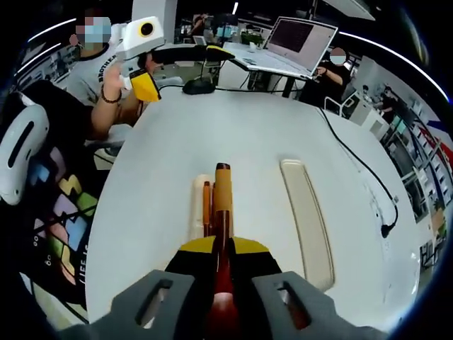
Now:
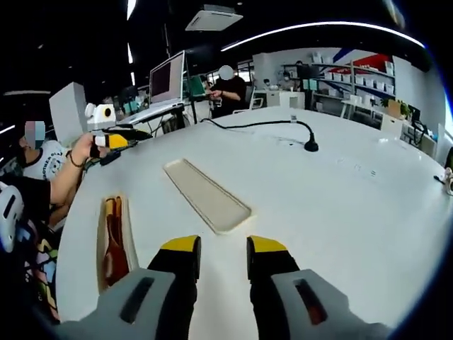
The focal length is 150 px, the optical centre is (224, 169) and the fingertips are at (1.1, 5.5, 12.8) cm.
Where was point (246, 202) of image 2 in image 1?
[335, 270]
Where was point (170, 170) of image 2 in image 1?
[286, 171]
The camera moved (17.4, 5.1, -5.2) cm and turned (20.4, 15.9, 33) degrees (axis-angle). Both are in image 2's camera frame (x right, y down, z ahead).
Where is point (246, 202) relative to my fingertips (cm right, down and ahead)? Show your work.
Match in image 1: (335, 270)
Lens distortion: too large to triangulate
Estimated depth ≈ 20.3 cm
Right of the camera ≈ 3.1 cm
Down from the camera ≈ 4.7 cm
Offset = (right, down, depth) - fingertips = (3.1, 4.7, 20.3) - (1.1, 5.5, 12.8) = (2.0, -0.8, 7.5) cm
Between the fingers? no
